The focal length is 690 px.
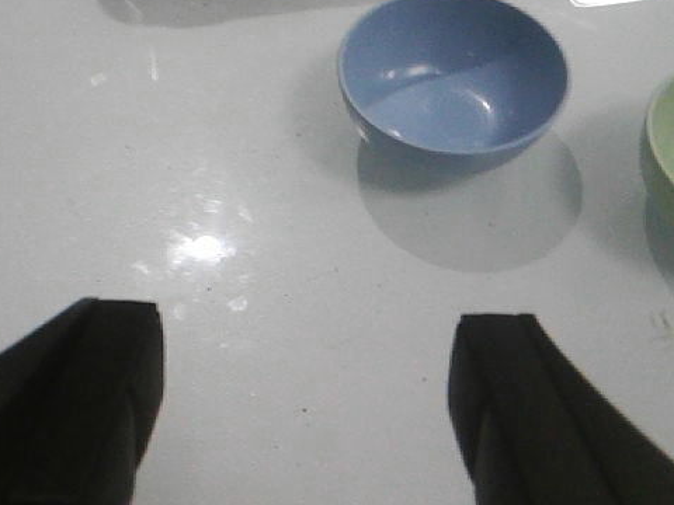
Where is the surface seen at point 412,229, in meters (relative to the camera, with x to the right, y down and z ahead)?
(0.044, -0.014, 0.407)

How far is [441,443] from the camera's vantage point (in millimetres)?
346

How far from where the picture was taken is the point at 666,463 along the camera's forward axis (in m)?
0.082

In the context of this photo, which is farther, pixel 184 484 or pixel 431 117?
pixel 431 117

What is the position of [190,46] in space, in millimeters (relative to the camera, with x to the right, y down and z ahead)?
(-105, -147, 480)

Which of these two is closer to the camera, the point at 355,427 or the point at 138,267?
the point at 355,427

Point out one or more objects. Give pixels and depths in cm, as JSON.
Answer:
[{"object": "blue bowl", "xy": [455, 73], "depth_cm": 45.5}]

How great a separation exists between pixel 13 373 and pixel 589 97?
0.442 m

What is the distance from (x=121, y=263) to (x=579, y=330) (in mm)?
255

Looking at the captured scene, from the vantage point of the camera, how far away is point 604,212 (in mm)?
413

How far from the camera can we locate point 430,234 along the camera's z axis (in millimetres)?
405

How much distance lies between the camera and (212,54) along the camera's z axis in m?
0.477

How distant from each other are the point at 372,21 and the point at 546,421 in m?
0.374

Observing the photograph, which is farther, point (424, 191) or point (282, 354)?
point (424, 191)

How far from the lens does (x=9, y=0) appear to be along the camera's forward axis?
0.501m

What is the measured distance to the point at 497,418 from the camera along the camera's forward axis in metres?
0.091

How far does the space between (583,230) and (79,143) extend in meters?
0.315

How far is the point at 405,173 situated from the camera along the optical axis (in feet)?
1.402
